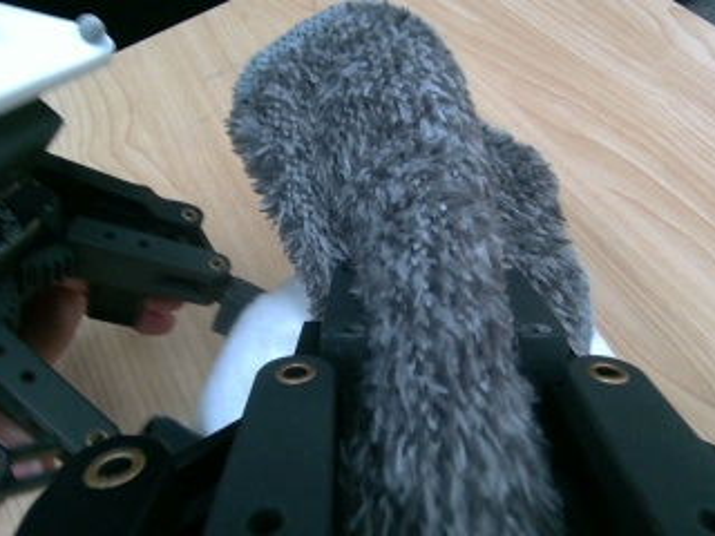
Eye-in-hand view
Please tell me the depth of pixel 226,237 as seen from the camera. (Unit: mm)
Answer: about 271 millimeters
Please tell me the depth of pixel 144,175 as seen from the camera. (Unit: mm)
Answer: about 301 millimeters
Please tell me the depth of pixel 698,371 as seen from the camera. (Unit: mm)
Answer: about 202 millimeters
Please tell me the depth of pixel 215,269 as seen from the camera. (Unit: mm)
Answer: about 160 millimeters
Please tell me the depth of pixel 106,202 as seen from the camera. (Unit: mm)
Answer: about 160 millimeters
